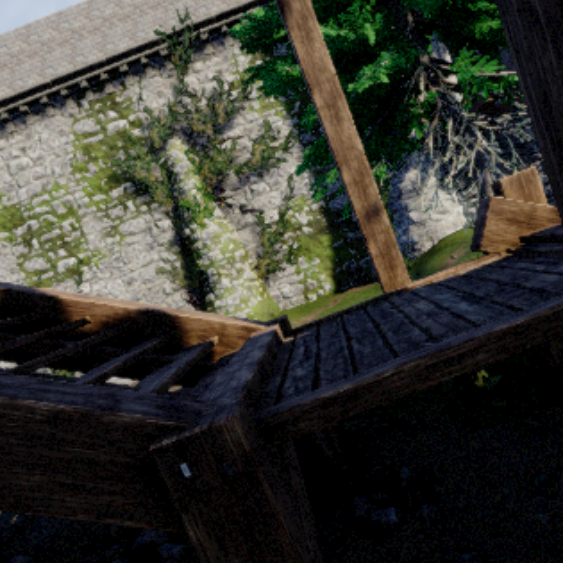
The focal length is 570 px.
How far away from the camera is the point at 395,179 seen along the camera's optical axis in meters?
25.4

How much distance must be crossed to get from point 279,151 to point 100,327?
24.3 m

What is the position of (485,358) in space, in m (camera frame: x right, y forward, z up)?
(0.96, 2.57, -0.36)

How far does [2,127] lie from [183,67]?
897cm

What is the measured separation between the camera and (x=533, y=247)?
15.2 feet

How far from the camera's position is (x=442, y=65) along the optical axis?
928 cm

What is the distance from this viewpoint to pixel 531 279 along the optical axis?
352 centimetres

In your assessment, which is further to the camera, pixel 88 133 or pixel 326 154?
pixel 88 133

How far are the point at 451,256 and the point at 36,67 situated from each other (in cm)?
2093

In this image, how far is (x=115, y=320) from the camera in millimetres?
5553

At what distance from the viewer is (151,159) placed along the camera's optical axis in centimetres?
2934

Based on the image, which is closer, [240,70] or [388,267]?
[388,267]

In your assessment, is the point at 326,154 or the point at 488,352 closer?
the point at 488,352

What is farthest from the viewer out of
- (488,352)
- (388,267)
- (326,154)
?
(326,154)

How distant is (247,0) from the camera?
92.1ft

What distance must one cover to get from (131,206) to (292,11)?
24054mm

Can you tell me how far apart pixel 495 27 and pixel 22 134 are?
26101 millimetres

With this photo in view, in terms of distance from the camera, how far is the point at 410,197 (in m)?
25.2

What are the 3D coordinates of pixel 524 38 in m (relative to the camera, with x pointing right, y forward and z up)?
(0.46, 1.09, 0.45)

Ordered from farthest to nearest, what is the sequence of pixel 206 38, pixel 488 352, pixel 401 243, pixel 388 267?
pixel 206 38, pixel 401 243, pixel 388 267, pixel 488 352

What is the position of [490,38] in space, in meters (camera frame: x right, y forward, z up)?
(3.31, 9.10, 3.75)

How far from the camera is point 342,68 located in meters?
9.92

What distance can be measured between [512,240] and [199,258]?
24.0 meters
